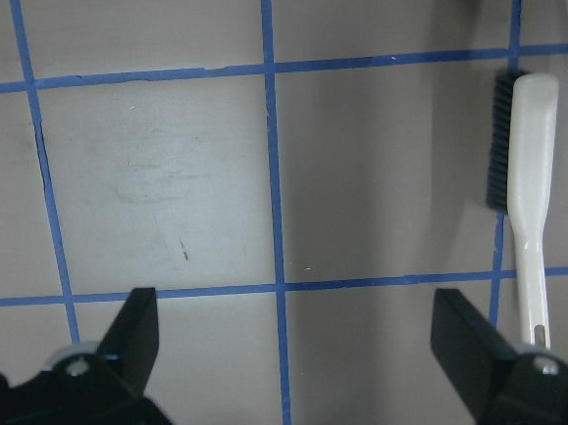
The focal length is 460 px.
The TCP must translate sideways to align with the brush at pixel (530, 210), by 23.2 centimetres to the right.
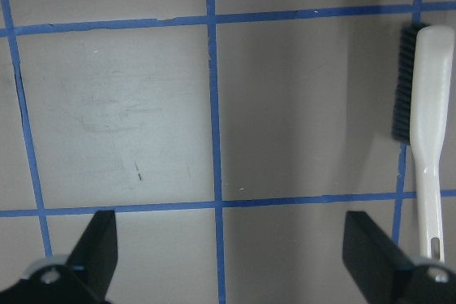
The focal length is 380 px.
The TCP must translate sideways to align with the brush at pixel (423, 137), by 22.8 centimetres to the right.
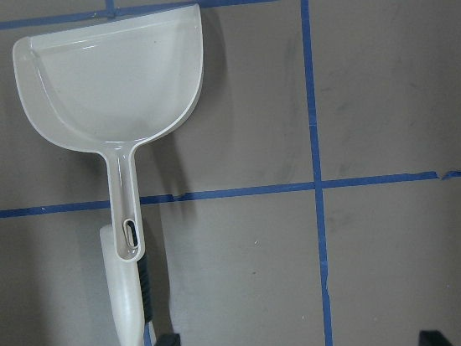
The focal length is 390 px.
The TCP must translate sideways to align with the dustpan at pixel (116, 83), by 20.7 centimetres to the left.
